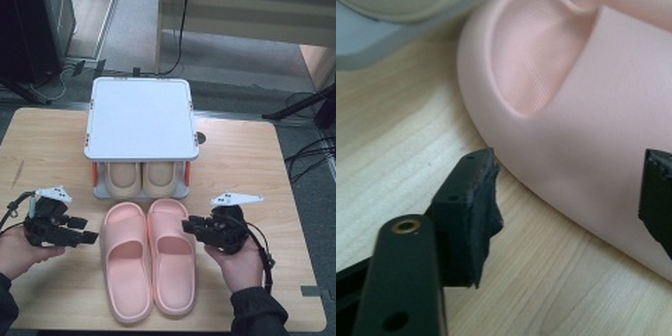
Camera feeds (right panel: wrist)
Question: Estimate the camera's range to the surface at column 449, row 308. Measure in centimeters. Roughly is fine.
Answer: 14 centimeters

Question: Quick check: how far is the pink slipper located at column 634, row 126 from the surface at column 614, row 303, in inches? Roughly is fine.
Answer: 4 inches

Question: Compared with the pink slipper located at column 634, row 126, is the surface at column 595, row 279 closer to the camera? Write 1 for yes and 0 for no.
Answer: 0

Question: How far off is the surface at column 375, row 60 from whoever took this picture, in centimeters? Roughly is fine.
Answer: 17 centimeters

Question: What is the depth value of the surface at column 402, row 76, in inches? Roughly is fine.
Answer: 7 inches

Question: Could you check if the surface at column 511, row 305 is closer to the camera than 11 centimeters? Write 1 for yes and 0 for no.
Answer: 0

